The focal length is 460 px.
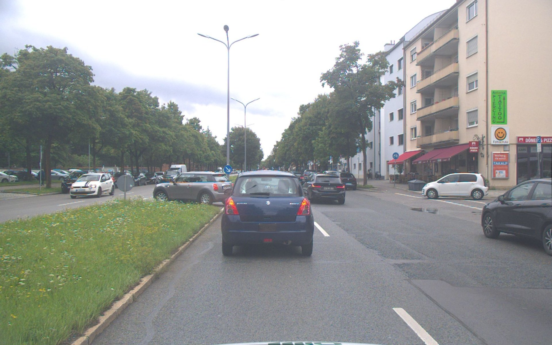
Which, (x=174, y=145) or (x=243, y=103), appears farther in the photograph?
(x=174, y=145)

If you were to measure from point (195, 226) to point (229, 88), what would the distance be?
22335 millimetres

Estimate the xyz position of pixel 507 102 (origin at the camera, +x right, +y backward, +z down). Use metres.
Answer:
(16.72, -34.29, -4.73)

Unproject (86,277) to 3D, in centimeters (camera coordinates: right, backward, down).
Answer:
(-223, -533, 118)

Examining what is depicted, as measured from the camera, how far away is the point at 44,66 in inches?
1412

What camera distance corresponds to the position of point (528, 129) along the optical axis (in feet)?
113

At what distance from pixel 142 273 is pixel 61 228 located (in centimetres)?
495

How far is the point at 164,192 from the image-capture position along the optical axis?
2058 cm

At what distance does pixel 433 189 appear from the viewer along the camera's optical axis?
26825 mm

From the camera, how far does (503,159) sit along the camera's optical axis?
34.1m

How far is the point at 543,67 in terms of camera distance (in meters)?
34.5

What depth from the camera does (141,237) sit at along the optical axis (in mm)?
8378

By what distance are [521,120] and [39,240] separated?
34.5m

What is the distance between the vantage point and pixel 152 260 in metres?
6.65

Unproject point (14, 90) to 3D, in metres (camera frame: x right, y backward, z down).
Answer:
(-20.05, -34.99, -5.66)

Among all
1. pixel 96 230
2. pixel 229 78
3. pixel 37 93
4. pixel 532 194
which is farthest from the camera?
pixel 37 93

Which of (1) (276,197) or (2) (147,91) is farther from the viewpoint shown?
(2) (147,91)

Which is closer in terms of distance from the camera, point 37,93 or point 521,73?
point 521,73

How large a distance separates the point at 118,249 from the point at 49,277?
5.27ft

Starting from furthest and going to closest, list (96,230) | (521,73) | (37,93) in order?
1. (37,93)
2. (521,73)
3. (96,230)

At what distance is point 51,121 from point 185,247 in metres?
34.5

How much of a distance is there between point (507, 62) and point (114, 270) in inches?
1392

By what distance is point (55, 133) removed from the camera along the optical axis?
3807cm
